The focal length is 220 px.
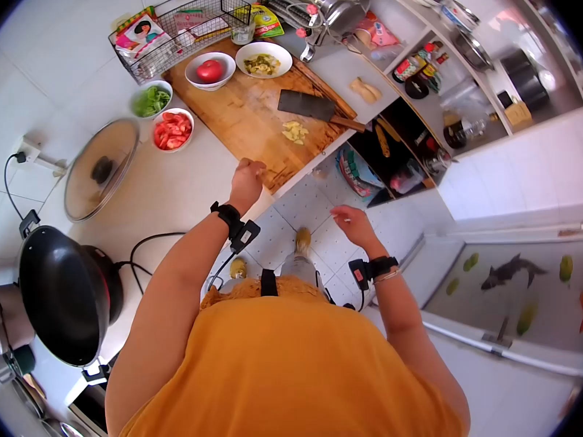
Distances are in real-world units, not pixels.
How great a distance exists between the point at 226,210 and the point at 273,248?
91.9 cm

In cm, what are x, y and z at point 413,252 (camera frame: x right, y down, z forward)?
(91.2, 24.2, 147.3)

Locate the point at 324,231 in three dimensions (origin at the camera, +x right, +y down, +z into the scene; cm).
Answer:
(20.2, 7.8, 137.3)

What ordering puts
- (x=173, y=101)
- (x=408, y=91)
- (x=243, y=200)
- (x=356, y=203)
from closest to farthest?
(x=243, y=200) < (x=173, y=101) < (x=408, y=91) < (x=356, y=203)

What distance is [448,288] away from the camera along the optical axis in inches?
37.32

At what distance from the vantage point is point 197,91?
569mm

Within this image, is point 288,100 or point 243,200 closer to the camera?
point 243,200

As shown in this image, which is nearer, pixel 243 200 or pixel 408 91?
pixel 243 200

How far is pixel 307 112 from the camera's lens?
62.9 cm

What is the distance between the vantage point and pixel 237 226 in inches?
16.51

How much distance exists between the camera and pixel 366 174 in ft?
3.827

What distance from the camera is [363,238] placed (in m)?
0.451

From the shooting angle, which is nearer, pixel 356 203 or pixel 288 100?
pixel 288 100

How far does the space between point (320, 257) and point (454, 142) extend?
999 mm

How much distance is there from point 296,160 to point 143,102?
491mm

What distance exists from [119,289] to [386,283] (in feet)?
2.253

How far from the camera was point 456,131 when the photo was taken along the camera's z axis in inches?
27.90

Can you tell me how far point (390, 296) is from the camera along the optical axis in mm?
387

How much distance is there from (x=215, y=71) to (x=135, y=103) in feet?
0.834

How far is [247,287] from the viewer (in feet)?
1.422

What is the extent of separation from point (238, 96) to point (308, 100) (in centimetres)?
22.4

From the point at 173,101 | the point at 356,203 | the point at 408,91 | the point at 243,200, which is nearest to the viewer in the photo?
the point at 243,200

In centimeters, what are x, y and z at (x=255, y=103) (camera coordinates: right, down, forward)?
(-10.6, -34.8, 60.3)
